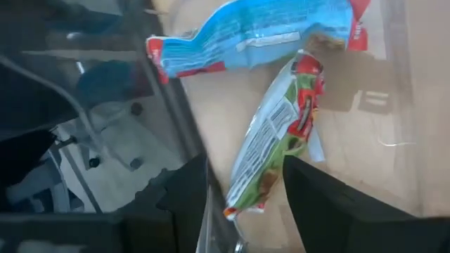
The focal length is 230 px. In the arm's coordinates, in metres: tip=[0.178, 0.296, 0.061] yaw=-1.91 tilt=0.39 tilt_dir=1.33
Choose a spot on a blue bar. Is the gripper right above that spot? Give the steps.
Blue bar: at (256, 31)
Where the gripper would land: (260, 141)
Offset right in the picture ≈ -0.008 m
Offset up in the picture ≈ 0.059 m
Picture right, in the arm's axes = (cos(yaw), sin(yaw)) = (cos(-1.91), sin(-1.91)) = (-0.333, -0.943)
Picture up, in the arm's axes = (-sin(yaw), cos(yaw)) = (0.943, -0.333)
Move = offset right × picture right + offset up × picture up = -0.008 × (-0.333, -0.943) + 0.059 × (0.943, -0.333) = (0.058, -0.012) m
Target = tip + move = (0.178, 0.296) + (0.058, -0.012) = (0.236, 0.284) m
Length of the move = √(0.058² + (-0.012)²) = 0.059 m
Lined up (within 0.02 m)? 0.059 ≥ 0.02, so no
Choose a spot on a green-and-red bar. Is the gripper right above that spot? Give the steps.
Green-and-red bar: at (278, 137)
Where the gripper would land: (260, 141)
Offset right in the picture ≈ 0.009 m
Offset up in the picture ≈ 0.004 m
Picture right, in the arm's axes = (cos(yaw), sin(yaw)) = (cos(-1.91), sin(-1.91)) = (-0.333, -0.943)
Picture up, in the arm's axes = (-sin(yaw), cos(yaw)) = (0.943, -0.333)
Move = offset right × picture right + offset up × picture up = 0.009 × (-0.333, -0.943) + 0.004 × (0.943, -0.333) = (0.001, -0.010) m
Target = tip + move = (0.178, 0.296) + (0.001, -0.010) = (0.179, 0.286) m
Length of the move = √(0.001² + (-0.010)²) = 0.010 m
Lined up (within 0.02 m)? 0.010 < 0.02, so yes
